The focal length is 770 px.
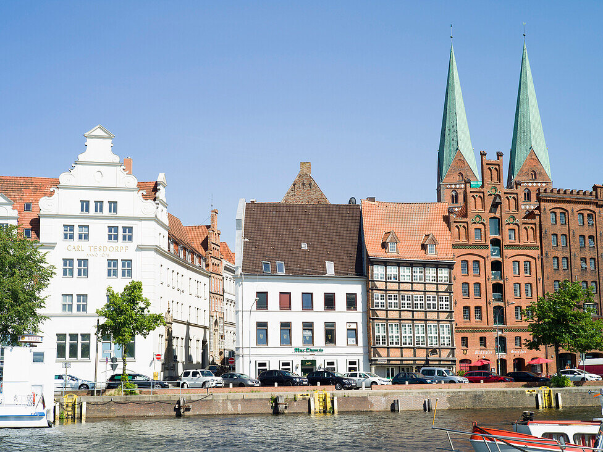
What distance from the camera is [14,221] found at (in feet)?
237

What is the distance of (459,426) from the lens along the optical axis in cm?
4948

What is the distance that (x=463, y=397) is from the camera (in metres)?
62.2

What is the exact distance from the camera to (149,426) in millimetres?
51174

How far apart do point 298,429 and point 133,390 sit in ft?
48.2

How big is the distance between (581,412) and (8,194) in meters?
55.5

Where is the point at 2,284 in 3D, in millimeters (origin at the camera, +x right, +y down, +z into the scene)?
(-23242, 4534, 59738)

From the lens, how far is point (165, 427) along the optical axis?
5029cm

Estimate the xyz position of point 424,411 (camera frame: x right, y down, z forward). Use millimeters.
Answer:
(9601, 14462, 59767)

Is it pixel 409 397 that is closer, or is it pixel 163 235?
pixel 409 397

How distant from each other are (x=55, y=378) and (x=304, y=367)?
25.8 m

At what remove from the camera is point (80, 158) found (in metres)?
72.5

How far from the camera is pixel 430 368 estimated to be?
72005 millimetres

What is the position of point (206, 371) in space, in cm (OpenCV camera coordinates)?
(-821, 1260, 6654)

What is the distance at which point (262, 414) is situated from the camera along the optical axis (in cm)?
5726

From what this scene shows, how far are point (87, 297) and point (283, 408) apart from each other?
23.7m

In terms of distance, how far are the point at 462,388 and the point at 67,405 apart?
3099 centimetres

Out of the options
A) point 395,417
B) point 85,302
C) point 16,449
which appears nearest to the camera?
point 16,449

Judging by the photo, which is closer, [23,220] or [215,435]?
[215,435]

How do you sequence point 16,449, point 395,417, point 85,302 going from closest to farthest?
1. point 16,449
2. point 395,417
3. point 85,302

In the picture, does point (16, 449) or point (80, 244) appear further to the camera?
point (80, 244)

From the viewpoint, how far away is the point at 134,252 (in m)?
72.4

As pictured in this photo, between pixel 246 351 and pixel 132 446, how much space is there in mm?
34625
